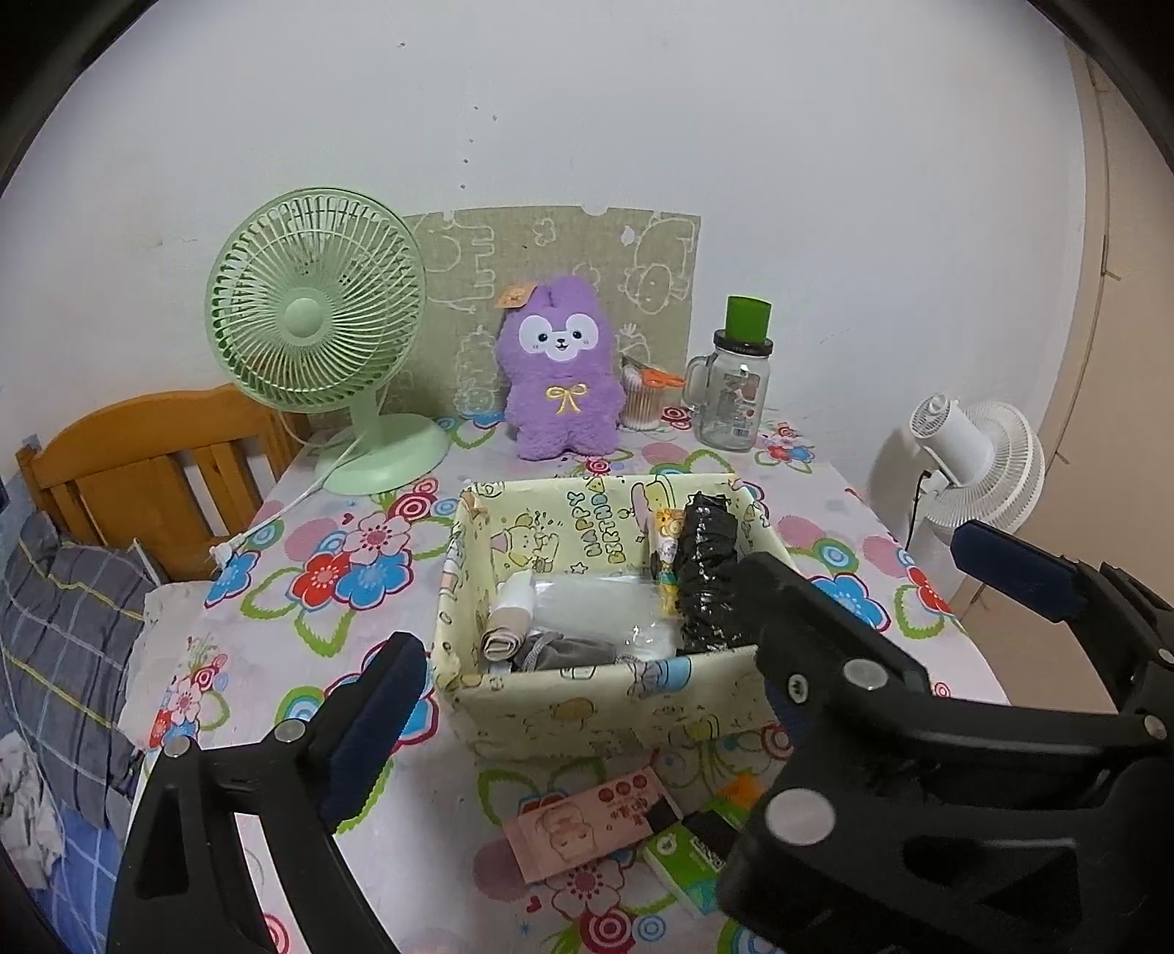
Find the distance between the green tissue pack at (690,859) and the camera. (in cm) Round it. 17 cm
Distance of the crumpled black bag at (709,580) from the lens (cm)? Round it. 26 cm
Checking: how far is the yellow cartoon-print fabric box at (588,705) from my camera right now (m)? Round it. 0.19 m
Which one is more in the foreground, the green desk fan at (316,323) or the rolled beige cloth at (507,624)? the rolled beige cloth
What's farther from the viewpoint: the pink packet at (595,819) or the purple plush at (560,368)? the purple plush
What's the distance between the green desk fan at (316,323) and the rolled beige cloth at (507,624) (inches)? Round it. 11 in
